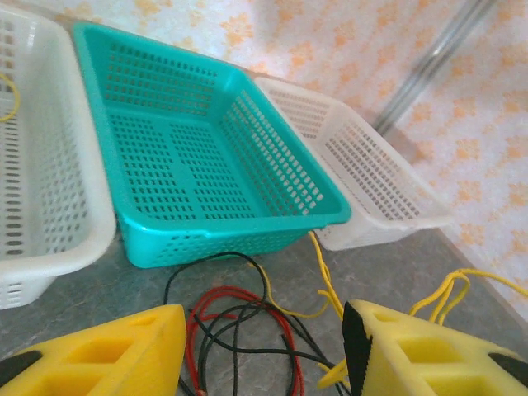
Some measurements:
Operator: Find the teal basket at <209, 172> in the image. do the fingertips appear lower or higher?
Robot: lower
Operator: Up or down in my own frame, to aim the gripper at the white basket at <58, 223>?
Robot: down
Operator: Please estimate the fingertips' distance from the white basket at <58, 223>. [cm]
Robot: approximately 23.4cm
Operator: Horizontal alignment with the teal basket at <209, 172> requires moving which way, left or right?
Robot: left
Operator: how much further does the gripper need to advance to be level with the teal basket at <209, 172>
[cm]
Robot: approximately 37.5cm
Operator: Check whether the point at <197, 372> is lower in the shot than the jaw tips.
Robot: yes
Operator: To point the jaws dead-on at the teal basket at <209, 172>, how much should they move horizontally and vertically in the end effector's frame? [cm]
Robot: 8.0cm left, 10.1cm down
